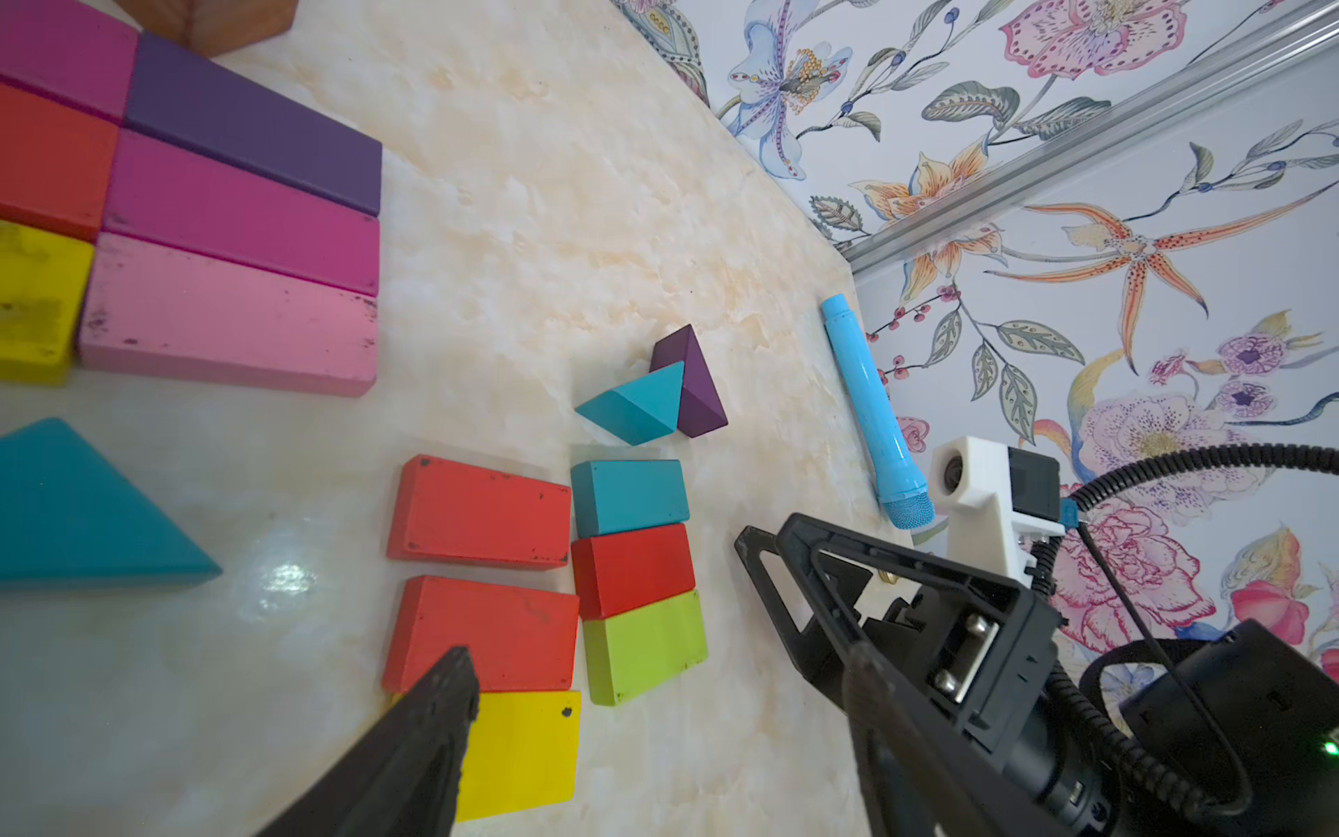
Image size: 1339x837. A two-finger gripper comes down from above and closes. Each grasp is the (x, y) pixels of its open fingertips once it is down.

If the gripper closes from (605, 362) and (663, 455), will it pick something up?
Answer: Yes

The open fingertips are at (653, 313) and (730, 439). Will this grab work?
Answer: No

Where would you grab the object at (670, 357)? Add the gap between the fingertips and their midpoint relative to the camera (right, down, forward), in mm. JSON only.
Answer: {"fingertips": [[622, 359], [672, 448]], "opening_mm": 52, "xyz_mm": [-8, -1, 250]}

